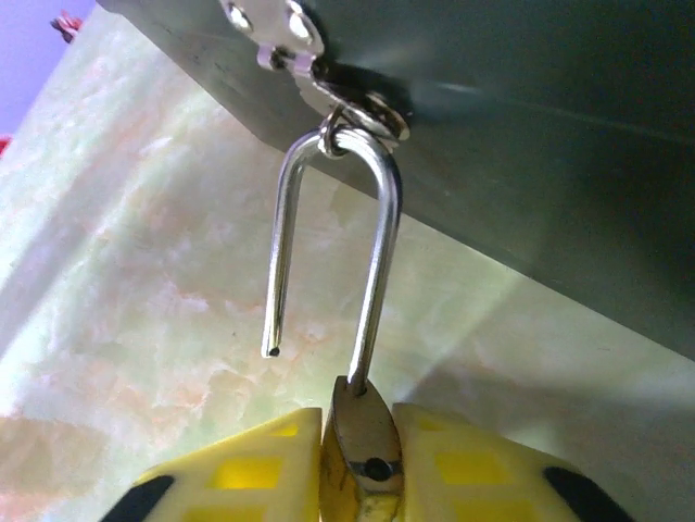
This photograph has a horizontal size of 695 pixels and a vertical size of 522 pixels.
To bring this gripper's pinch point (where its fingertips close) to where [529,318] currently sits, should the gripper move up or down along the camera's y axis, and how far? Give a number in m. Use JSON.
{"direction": "up", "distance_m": 0.023}

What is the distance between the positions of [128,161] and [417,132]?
0.24 m

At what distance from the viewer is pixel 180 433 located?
144mm

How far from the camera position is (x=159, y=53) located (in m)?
0.30

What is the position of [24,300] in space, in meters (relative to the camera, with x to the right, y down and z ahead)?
(-0.196, 0.023, 0.252)

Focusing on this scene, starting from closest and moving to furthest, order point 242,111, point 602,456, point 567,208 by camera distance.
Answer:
point 567,208 < point 602,456 < point 242,111

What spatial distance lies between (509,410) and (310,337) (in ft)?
0.20

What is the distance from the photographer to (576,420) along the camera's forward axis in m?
0.09

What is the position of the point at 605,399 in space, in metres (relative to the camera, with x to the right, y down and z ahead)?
(0.052, 0.028, 0.086)

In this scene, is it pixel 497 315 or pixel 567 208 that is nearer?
pixel 567 208

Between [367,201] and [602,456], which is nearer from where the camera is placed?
[602,456]

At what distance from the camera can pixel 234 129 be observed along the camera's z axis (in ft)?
0.67

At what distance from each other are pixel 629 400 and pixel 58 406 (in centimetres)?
21.8

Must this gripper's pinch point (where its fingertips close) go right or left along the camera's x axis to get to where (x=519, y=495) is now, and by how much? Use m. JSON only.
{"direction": "right", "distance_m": 0.022}

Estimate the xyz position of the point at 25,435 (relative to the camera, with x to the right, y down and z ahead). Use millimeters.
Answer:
(-150, 80, 193)

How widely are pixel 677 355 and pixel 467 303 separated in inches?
1.74

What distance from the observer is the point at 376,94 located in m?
0.07

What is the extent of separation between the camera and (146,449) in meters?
0.15

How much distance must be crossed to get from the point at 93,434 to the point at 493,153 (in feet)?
0.60

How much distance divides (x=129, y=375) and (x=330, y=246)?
10.2 cm

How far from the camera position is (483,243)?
104mm

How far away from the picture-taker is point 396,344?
0.12 metres

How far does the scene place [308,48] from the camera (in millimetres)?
65

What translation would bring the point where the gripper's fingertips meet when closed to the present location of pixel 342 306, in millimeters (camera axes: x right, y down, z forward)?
(-4, -23, 37)

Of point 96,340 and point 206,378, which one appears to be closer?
point 206,378

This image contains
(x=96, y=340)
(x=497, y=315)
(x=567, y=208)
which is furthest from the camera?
(x=96, y=340)

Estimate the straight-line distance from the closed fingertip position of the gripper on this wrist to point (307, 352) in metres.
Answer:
0.04
